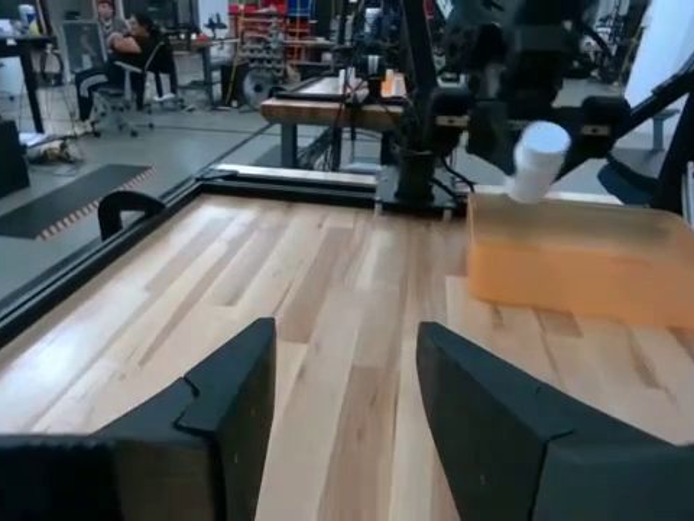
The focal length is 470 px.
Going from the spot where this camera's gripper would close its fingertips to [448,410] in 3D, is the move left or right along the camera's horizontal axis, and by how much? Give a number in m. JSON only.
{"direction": "right", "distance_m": 0.018}

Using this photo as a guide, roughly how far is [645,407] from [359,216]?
454 mm

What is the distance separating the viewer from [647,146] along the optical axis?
2323mm

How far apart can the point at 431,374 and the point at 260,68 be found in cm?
521.2

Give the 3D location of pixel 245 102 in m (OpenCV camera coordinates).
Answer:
(-1.129, -1.743, 5.091)

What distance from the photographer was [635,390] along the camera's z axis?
1.361ft

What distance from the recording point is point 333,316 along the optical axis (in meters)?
0.490

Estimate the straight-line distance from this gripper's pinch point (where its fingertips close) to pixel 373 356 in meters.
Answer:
0.333

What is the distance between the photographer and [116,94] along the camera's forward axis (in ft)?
15.192

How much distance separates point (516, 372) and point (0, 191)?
3877mm

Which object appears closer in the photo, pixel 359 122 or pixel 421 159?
pixel 421 159

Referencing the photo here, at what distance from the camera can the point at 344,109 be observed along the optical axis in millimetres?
1725

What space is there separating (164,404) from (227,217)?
26.52 inches

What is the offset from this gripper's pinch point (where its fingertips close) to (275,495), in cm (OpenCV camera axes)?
(-4.8, 13.3, 18.9)

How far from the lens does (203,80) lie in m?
5.186

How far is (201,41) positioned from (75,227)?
2.996 meters

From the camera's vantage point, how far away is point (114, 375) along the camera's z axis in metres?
0.387

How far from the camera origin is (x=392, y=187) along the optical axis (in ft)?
2.607

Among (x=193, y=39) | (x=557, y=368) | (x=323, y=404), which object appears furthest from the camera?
(x=193, y=39)

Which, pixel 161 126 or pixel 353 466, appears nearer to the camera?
pixel 353 466

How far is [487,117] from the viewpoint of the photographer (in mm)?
471

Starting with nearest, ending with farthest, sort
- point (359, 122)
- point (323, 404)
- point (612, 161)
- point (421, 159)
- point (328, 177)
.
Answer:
point (323, 404) → point (421, 159) → point (328, 177) → point (359, 122) → point (612, 161)

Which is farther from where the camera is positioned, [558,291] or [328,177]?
[328,177]

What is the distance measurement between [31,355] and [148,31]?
16.297ft

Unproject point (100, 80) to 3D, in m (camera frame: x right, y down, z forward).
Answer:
(-2.461, -1.798, 4.475)

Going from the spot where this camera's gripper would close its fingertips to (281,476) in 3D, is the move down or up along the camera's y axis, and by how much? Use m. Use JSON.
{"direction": "down", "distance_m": 0.127}

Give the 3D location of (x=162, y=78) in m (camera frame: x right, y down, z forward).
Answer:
(-2.151, -2.116, 5.297)
